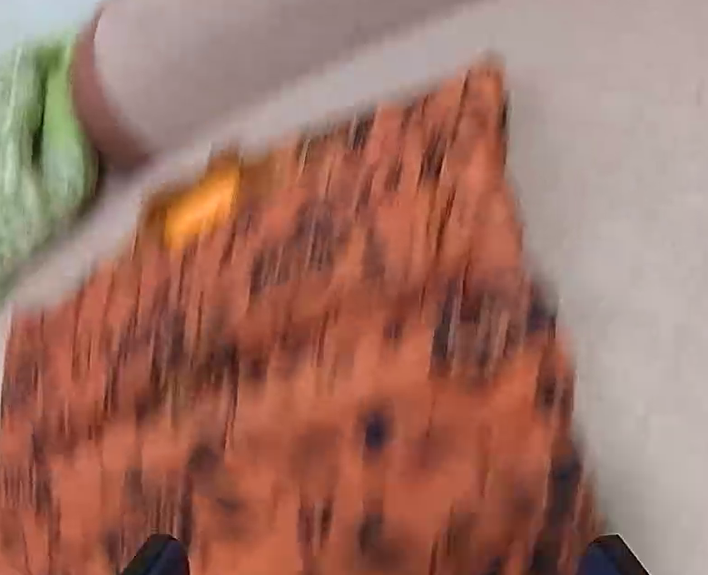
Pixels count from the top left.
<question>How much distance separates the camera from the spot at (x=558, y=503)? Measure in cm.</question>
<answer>~15.1 cm</answer>
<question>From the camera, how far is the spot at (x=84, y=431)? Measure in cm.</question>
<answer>~30.2 cm</answer>
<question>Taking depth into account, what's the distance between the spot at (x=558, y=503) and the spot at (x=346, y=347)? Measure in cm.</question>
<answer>~10.8 cm</answer>
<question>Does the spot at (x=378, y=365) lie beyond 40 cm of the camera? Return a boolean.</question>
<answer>false</answer>
